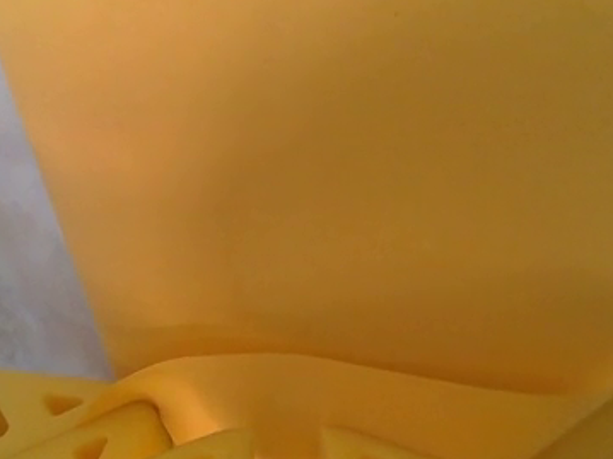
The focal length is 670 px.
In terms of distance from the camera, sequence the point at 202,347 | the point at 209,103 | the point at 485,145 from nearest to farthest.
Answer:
1. the point at 485,145
2. the point at 209,103
3. the point at 202,347

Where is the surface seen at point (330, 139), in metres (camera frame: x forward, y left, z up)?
(0.076, -0.003, 0.010)

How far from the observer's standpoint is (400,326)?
8.0 centimetres

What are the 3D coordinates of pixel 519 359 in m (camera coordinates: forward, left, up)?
(0.072, -0.022, -0.014)

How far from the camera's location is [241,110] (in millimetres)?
82

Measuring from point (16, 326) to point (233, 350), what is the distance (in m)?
0.070

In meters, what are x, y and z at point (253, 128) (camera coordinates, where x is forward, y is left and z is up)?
(0.082, 0.007, 0.012)

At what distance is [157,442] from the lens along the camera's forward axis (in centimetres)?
10.9

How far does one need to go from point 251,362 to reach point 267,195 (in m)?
0.026

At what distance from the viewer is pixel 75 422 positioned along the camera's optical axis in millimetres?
104

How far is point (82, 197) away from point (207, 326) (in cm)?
3.1

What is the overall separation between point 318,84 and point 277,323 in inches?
1.39

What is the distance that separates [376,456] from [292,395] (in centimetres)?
1.7

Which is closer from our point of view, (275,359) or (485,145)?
(485,145)

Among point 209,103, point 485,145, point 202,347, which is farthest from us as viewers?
point 202,347

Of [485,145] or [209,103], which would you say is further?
[209,103]

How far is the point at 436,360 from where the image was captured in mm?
79

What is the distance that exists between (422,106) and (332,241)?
0.072ft

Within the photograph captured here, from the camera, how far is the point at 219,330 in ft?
0.333

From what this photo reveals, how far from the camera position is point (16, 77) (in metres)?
0.109

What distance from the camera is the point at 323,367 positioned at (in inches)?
3.52

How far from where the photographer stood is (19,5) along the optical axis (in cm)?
10.1

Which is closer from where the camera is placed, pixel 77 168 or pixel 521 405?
pixel 521 405
